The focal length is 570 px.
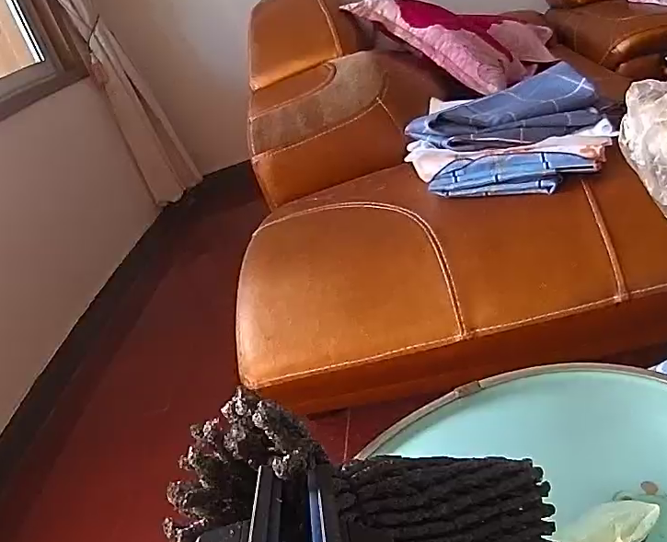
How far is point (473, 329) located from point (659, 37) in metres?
1.377

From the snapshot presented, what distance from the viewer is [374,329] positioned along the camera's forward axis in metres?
0.848

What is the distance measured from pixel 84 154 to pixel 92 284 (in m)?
0.562

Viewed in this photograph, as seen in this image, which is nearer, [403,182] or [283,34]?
[403,182]

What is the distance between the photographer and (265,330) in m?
0.916

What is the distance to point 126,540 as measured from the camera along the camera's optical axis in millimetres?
1052

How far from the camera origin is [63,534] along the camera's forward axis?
110.7cm

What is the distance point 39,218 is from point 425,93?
4.394 feet

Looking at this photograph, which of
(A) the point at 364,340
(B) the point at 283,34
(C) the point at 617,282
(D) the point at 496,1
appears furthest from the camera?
(D) the point at 496,1

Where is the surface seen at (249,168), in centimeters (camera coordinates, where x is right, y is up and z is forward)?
(-40.9, 51.3, 278.7)

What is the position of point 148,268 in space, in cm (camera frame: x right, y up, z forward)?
(-77.8, 2.2, 232.0)

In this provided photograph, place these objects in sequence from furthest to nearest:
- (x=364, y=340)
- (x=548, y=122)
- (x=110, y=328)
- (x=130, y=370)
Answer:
(x=110, y=328)
(x=130, y=370)
(x=548, y=122)
(x=364, y=340)

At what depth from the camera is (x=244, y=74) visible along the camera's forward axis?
2.572 m

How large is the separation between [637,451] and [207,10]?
8.704 ft

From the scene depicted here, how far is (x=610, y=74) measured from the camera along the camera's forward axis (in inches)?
54.43

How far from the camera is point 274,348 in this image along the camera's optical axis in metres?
0.896

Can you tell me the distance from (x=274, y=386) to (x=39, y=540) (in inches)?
30.64

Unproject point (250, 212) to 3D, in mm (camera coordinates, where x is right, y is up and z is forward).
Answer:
(-363, 264, 2501)

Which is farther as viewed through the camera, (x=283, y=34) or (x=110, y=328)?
(x=110, y=328)

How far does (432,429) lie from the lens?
25.9 centimetres

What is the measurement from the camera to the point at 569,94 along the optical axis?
0.977 metres

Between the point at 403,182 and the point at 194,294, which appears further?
the point at 194,294

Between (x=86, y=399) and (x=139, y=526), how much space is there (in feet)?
2.108
